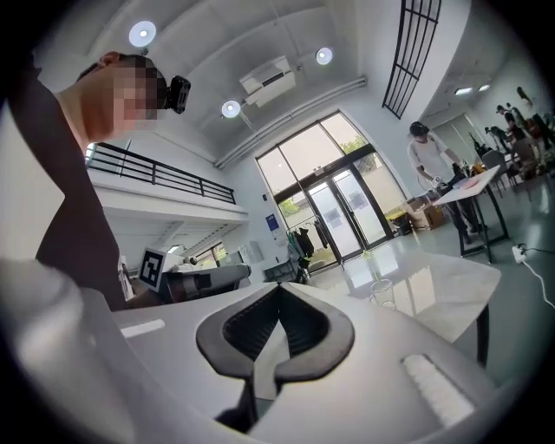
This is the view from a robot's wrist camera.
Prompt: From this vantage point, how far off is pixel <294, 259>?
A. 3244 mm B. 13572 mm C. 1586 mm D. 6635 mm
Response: A

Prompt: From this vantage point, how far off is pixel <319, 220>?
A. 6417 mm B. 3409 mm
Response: B

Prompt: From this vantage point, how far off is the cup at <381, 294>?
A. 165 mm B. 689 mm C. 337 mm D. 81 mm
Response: C

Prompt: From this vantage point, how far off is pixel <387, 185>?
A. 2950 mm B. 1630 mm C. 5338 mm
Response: A

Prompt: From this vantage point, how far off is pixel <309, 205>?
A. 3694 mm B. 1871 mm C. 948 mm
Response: A

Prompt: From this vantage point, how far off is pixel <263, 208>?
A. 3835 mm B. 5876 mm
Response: A

